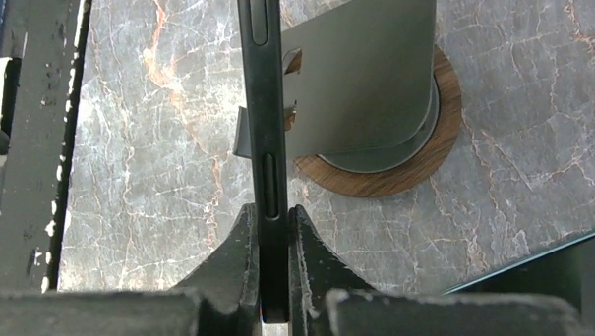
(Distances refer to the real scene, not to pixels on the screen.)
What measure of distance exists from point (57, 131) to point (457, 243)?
23.6 cm

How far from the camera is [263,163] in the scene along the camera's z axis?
9.3 centimetres

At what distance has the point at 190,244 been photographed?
0.230 metres

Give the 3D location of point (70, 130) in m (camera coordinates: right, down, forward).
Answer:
(-0.138, -0.023, 0.252)

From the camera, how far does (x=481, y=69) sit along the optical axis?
0.219 meters

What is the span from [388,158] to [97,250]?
169 millimetres

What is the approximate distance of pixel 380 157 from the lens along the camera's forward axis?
0.210 meters

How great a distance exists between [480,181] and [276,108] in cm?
15.7

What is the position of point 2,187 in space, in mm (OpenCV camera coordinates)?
(-182, 12, 253)

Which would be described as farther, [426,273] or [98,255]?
[98,255]

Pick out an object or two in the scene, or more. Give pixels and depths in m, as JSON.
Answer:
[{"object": "phone stand", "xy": [368, 84], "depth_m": 0.169}, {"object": "dark phone", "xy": [259, 74], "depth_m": 0.084}, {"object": "counter", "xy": [161, 123], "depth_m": 0.243}]

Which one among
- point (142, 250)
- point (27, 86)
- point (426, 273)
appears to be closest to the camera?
point (426, 273)

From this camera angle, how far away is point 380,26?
17.0cm

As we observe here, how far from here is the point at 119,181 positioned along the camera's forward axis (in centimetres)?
24.2

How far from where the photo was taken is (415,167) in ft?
0.691

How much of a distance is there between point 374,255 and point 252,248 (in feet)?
0.414

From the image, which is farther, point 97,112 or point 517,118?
point 97,112

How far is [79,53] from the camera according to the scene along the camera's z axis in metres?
0.258
